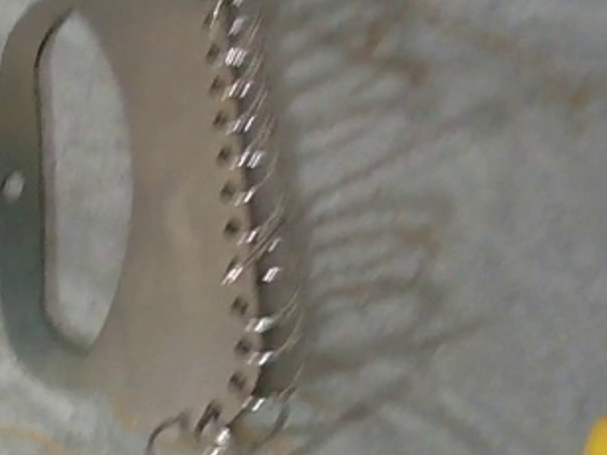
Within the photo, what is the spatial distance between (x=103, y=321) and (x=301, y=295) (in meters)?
0.056

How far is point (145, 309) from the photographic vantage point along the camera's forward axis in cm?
20.7

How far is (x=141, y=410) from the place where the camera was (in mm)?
203

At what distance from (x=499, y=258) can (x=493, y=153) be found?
0.083 feet

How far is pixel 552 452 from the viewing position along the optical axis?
0.586ft

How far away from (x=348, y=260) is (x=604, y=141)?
64 mm

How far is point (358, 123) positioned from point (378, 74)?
1.4 cm

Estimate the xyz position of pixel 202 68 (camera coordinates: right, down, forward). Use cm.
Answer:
(-2.9, -4.5, 21.6)

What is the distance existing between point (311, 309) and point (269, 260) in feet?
0.054

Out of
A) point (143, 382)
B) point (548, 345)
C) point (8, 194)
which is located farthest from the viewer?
point (8, 194)

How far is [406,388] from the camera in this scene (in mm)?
188

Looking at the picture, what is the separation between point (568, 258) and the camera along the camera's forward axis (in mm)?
184

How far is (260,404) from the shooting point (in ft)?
0.641

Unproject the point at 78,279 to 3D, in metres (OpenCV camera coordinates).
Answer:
(-0.064, 0.015, 0.214)

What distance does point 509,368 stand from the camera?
0.183m

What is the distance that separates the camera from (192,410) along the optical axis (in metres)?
0.199

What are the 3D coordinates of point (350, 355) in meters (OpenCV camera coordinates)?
(0.011, 0.030, 0.192)

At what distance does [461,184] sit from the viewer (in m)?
0.193

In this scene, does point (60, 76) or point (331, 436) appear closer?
point (331, 436)

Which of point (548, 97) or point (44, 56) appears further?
point (44, 56)

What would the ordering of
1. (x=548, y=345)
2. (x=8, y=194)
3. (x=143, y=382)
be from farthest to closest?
(x=8, y=194), (x=143, y=382), (x=548, y=345)

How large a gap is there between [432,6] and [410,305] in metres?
0.077
